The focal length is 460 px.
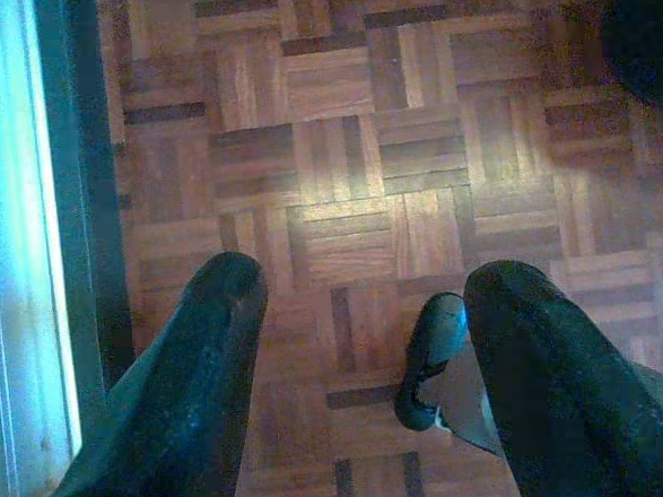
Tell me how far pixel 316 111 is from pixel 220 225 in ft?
0.71

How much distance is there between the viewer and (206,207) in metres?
0.66

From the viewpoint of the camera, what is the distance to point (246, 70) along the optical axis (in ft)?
2.20

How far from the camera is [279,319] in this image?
648 millimetres

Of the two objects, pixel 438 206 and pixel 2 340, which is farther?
pixel 438 206

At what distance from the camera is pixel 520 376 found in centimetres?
7.8

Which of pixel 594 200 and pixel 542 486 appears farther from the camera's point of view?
pixel 594 200

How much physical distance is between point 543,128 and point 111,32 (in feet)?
2.16

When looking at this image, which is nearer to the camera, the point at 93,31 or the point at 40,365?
the point at 40,365

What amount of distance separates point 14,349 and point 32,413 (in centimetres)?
7.5

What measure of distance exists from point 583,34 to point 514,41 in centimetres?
10.0

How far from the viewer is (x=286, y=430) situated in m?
0.64

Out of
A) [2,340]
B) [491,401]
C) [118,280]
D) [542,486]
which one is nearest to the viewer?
[542,486]

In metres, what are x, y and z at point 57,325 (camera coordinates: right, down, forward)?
(-0.317, 0.089, 0.518)

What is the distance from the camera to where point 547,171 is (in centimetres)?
65.0

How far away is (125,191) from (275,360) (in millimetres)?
330

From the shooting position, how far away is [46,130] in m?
0.54

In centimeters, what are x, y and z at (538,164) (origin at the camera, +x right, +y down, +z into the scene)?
(29.6, -12.1, 65.1)

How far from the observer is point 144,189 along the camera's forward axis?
66.4 centimetres

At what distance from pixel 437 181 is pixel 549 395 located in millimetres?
607

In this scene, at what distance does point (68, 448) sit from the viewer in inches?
20.04

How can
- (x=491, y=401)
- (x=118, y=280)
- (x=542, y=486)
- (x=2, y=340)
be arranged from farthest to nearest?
1. (x=118, y=280)
2. (x=2, y=340)
3. (x=491, y=401)
4. (x=542, y=486)

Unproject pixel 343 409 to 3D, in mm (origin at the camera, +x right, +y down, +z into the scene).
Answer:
(16, 227, 636)
